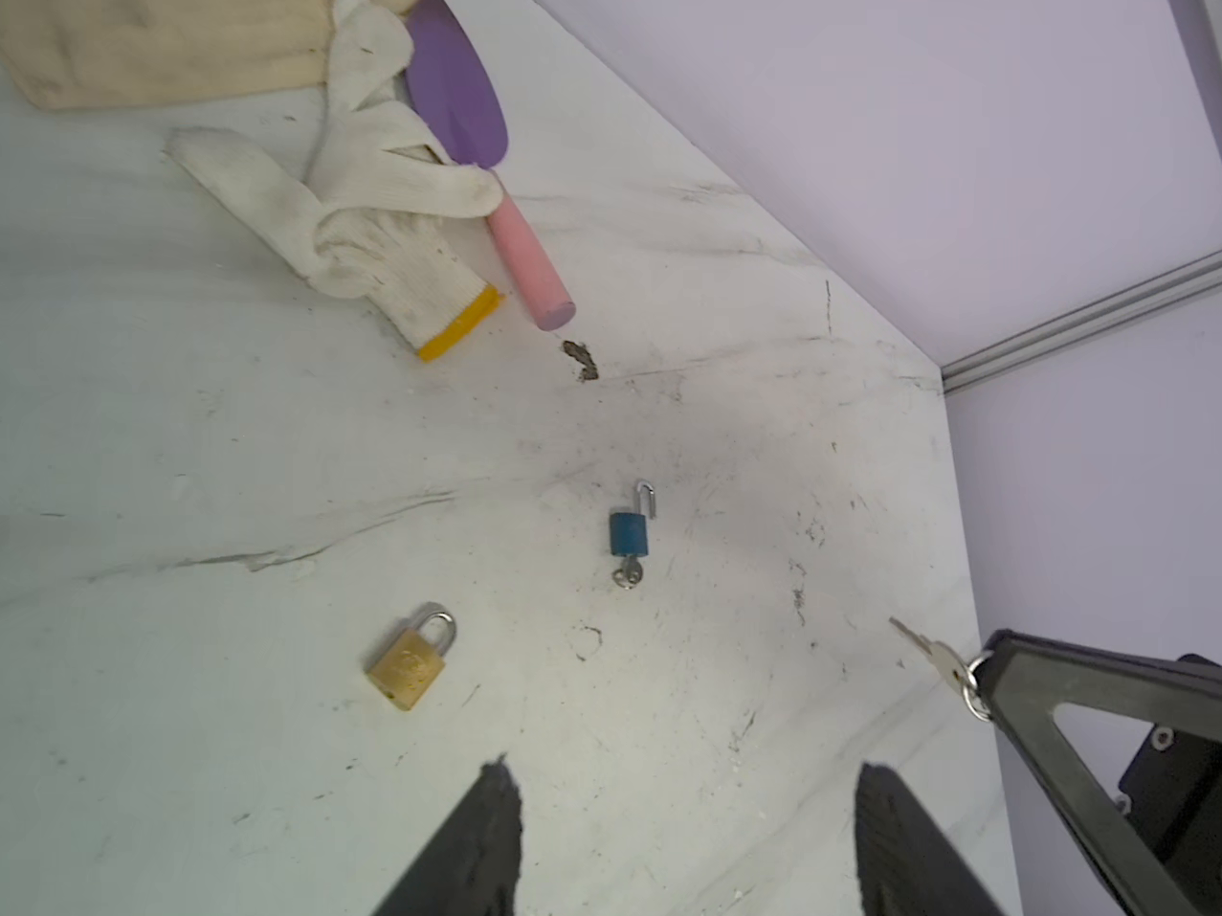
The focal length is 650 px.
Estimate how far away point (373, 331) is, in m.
0.336
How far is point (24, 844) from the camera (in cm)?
20.5
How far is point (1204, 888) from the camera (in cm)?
15.0
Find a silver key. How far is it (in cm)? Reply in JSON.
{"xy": [959, 675], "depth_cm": 16.6}
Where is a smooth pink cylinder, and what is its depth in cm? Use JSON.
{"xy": [538, 284], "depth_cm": 38.4}
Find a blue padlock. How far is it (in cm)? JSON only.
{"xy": [628, 520], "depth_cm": 40.9}
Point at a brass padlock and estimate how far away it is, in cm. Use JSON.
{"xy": [404, 671], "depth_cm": 29.0}
